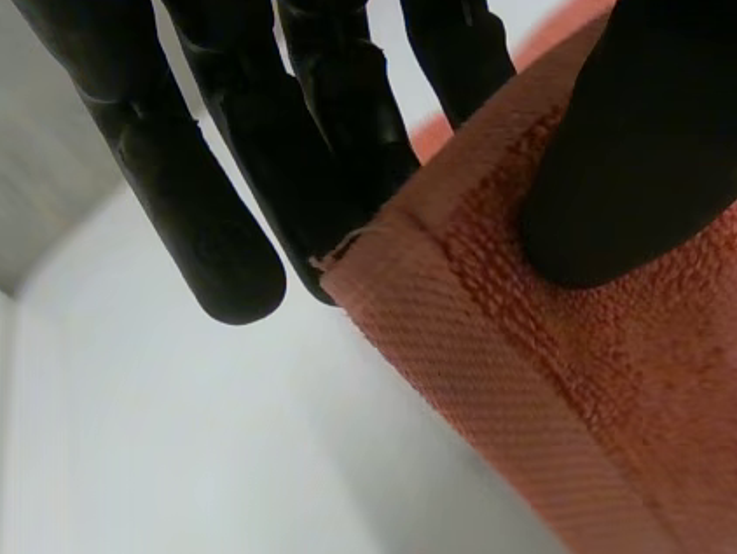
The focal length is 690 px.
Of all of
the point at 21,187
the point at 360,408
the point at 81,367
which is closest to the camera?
the point at 360,408

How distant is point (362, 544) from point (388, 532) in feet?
0.038

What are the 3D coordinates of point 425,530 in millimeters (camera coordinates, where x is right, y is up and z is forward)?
(19, -85, 224)

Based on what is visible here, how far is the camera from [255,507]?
285mm

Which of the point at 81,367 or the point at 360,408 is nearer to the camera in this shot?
the point at 360,408

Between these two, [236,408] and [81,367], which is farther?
[81,367]

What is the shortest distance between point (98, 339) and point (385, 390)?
29.9 centimetres

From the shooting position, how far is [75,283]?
0.607m

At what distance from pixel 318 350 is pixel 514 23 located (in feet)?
0.810

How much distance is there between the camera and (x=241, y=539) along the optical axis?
0.279 m

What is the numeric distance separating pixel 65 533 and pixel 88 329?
19.2cm

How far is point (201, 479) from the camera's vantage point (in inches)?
12.67

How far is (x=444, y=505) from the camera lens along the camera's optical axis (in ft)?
0.738

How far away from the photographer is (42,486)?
419 millimetres

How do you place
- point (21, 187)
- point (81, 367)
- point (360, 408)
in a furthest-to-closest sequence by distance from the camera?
point (21, 187) → point (81, 367) → point (360, 408)

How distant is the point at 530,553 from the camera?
0.642 ft

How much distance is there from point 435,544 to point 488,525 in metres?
0.020

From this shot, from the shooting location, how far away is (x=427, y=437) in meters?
0.249

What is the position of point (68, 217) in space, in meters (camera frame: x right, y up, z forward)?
(-0.299, 0.059, 0.715)

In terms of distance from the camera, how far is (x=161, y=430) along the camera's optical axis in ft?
1.218

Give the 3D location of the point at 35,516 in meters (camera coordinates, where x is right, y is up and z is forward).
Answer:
(-0.191, -0.139, 0.402)

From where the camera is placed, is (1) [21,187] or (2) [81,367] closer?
(2) [81,367]

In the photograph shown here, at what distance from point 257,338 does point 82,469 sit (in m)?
0.136
